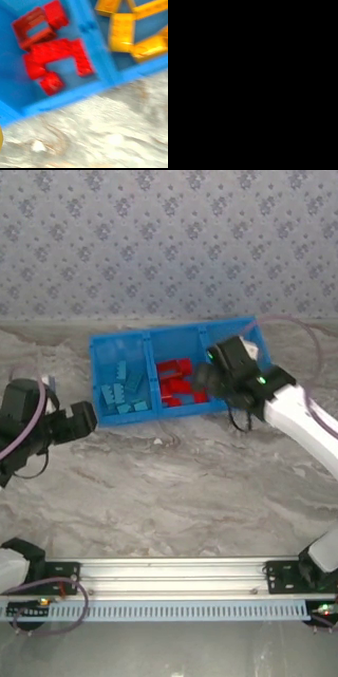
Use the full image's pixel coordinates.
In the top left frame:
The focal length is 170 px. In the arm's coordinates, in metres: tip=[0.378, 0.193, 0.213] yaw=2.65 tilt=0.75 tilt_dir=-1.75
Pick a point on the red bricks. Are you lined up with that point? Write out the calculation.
Red bricks: pixel (54, 56)
Where the gripper would land if it went straight down: (121, 116)
Gap right in the picture ≈ -0.103 m
Gap up in the picture ≈ 0.099 m
Picture right, in the arm's axes = (cos(yaw), sin(yaw)) = (cos(2.65), sin(2.65)) = (-0.882, 0.472)
Picture up, in the arm's axes = (-sin(yaw), cos(yaw)) = (-0.472, -0.882)
Move = gap right * picture right + gap up * picture up = -0.103 * (-0.882, 0.472) + 0.099 * (-0.472, -0.882) = (0.044, -0.136) m
New position = tip + move = (0.378, 0.193) + (0.044, -0.136) = (0.422, 0.057) m
Distance to move = sqrt(0.044^2 + (-0.136)^2) = 0.143 m
Lined up (within 0.02 m)? 0.143 >= 0.02, so no
